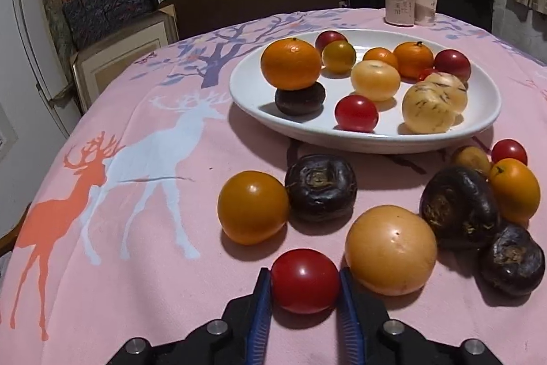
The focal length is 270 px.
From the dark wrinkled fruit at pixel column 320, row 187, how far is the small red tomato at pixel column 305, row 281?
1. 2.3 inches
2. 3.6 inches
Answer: 1. 2.3 inches
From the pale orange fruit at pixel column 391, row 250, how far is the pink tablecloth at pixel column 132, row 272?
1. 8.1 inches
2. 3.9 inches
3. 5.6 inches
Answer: 3. 5.6 inches
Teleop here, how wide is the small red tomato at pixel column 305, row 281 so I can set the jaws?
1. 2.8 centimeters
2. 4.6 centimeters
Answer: 1. 2.8 centimeters
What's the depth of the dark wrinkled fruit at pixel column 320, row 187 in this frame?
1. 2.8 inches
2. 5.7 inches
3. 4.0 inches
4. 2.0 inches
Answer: 2. 5.7 inches
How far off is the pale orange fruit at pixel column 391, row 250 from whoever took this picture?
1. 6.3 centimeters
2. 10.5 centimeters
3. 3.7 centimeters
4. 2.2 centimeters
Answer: 2. 10.5 centimeters
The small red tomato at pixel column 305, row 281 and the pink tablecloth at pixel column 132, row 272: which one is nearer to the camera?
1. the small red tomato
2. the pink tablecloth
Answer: 1. the small red tomato
